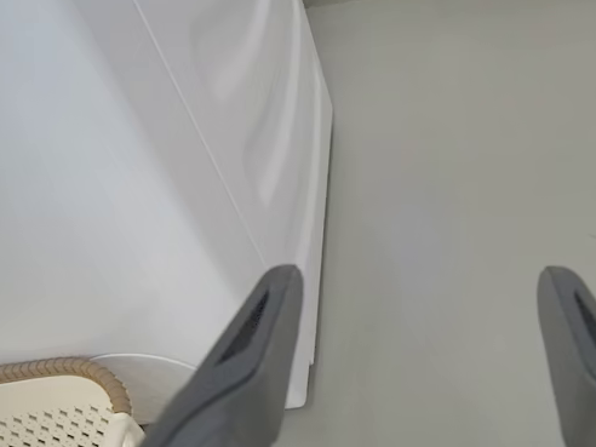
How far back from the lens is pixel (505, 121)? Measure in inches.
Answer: About 28.1 in.
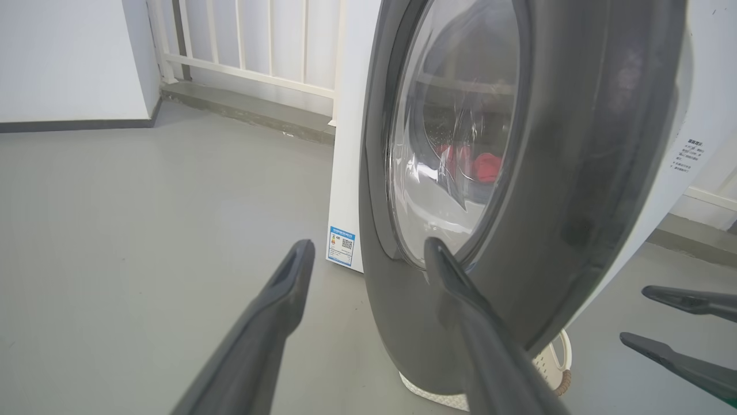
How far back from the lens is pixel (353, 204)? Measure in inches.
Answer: About 24.2 in.
